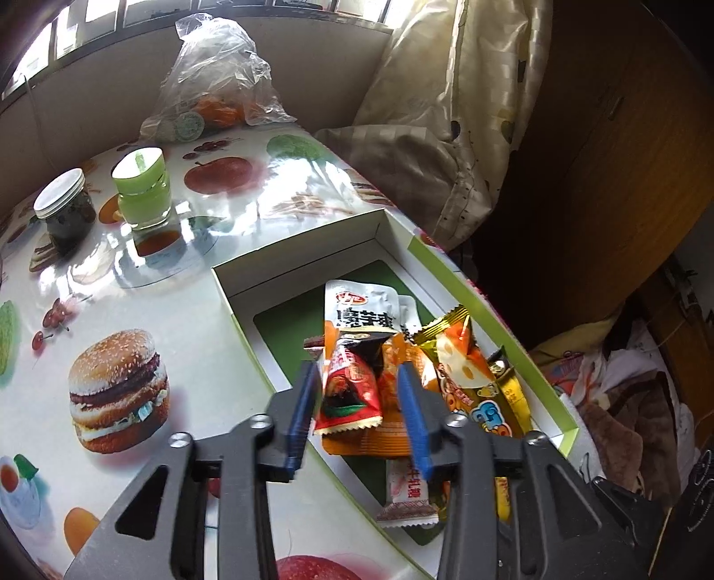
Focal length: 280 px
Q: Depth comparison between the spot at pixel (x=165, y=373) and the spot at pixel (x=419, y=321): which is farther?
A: The spot at pixel (x=419, y=321)
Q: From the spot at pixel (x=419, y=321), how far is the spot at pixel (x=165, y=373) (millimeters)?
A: 183 millimetres
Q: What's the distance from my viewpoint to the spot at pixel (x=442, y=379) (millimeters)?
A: 135 millimetres
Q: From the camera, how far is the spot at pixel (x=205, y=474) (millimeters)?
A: 62 millimetres
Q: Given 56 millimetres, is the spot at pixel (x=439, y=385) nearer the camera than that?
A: No
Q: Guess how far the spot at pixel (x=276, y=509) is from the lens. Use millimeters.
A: 116 millimetres
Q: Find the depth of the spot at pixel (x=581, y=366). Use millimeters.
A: 601 millimetres
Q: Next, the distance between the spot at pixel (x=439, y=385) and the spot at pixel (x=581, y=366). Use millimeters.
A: 811 millimetres
